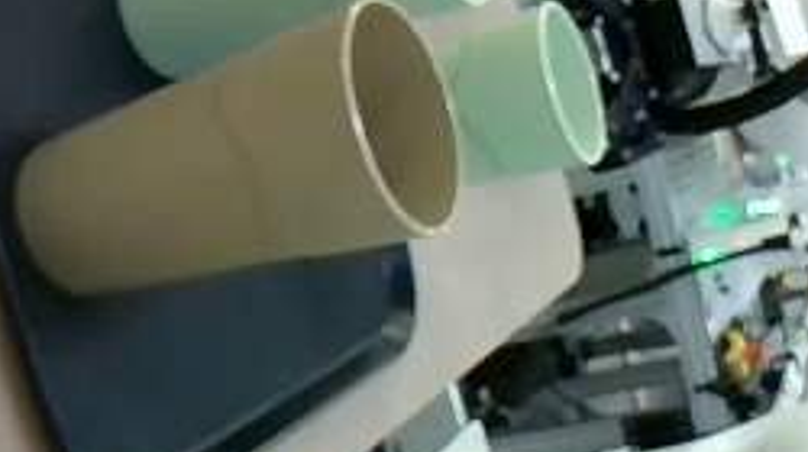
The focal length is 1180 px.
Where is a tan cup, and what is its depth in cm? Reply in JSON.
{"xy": [311, 146], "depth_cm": 37.4}
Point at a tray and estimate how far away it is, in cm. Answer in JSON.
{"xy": [163, 389], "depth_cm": 50.7}
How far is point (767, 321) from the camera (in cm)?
272.5
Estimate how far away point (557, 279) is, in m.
1.015
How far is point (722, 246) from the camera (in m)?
2.477
